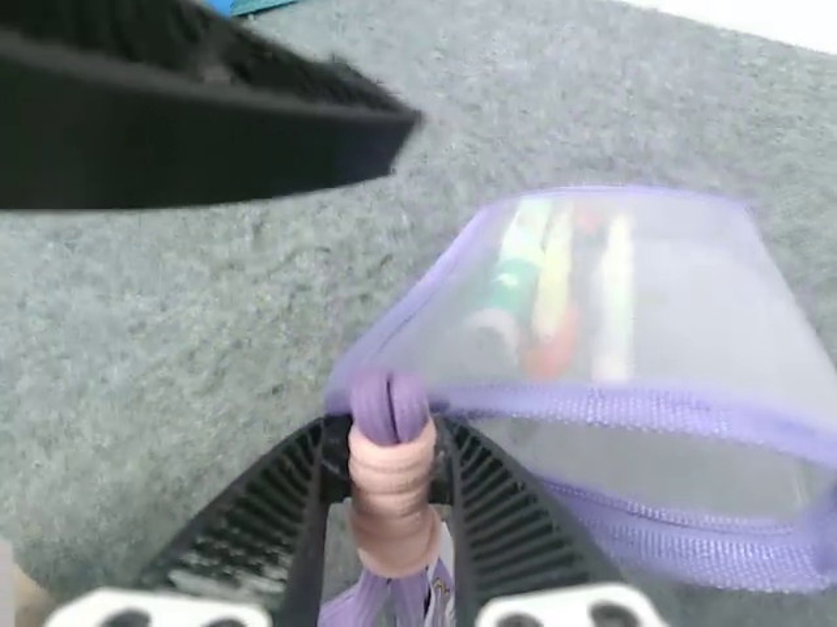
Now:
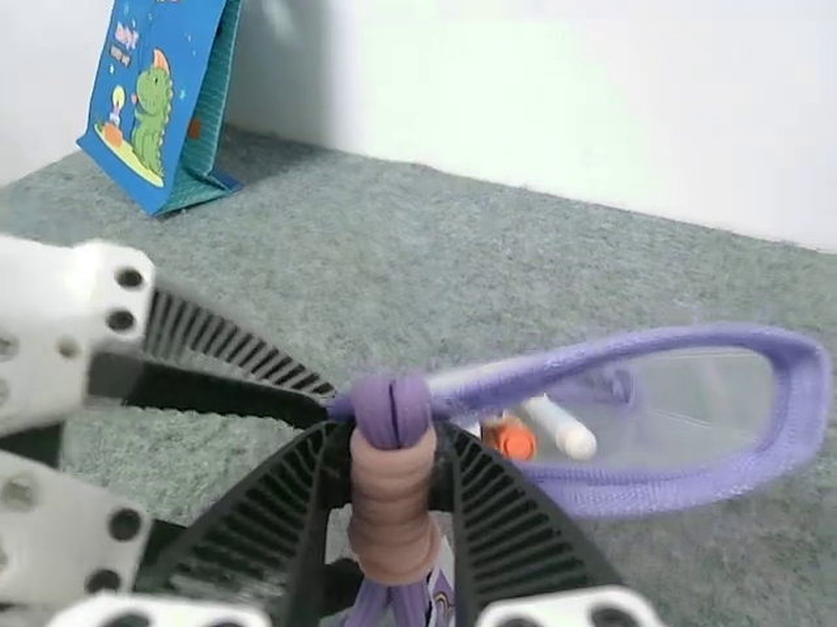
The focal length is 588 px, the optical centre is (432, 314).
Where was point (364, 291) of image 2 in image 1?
[449, 122]
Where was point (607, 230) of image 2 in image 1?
[759, 67]
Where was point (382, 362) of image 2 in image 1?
[466, 204]
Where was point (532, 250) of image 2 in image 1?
[658, 83]
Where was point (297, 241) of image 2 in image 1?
[375, 58]
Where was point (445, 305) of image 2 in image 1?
[545, 143]
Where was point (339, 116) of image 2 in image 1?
out of view
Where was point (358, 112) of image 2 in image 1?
out of view
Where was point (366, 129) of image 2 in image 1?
out of view
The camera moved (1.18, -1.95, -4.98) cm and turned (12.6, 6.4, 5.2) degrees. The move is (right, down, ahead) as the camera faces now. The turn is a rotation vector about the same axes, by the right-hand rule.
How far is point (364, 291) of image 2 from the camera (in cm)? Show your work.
Same point in image 1: (449, 122)
Lens distortion: small
Corrected for the turn = (449, 122) rotated by (-12.6, -6.4, -5.2) degrees = (373, 259)
Disparity in y = 259 - 291 = -32 px
Pixels from centre = 259 - 314 = -55 px
Depth = (focal length · move down - pixels from centre · move ahead) / disparity = (588 · (-1.95) - (-55) · (-4.98)) / (-32) = (-1146.6 - 273.9) / (-32) = -1420.5 / (-32) = 44.4 cm
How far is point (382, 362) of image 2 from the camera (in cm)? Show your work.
Same point in image 1: (466, 204)
Lens distortion: small
Corrected for the turn = (466, 204) rotated by (-12.6, -6.4, -5.2) degrees = (396, 335)
Disparity in y = 335 - 362 = -27 px
Pixels from centre = 335 - 314 = 21 px
Depth = (focal length · move down - pixels from centre · move ahead) / disparity = (588 · (-1.95) - 21 · (-4.98)) / (-27) = (-1146.6 - (-104.58)) / (-27) = -1042.02 / (-27) = 38.6 cm
